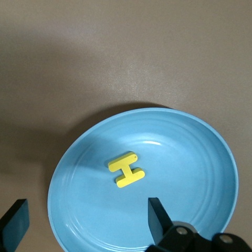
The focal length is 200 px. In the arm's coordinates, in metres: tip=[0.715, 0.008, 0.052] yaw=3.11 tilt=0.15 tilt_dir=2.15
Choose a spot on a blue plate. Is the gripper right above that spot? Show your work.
Blue plate: pixel (185, 158)
Where the gripper would land: (86, 173)
Offset right in the image ≈ 0.106 m
Offset up in the image ≈ 0.011 m
Image right, in the arm's axes = (cos(yaw), sin(yaw)) = (cos(3.11), sin(3.11)) = (-1.000, 0.032)
Image up, in the arm's axes = (-sin(yaw), cos(yaw)) = (-0.032, -1.000)
Move = offset right × image right + offset up × image up = 0.106 × (-1.000, 0.032) + 0.011 × (-0.032, -1.000) = (-0.106, -0.008) m
New position = tip + move = (0.715, 0.008) + (-0.106, -0.008) = (0.609, 0.000) m
Distance to move = √((-0.106)² + (-0.008)²) = 0.106 m
Lined up (within 0.02 m)? 0.106 ≥ 0.02, so no
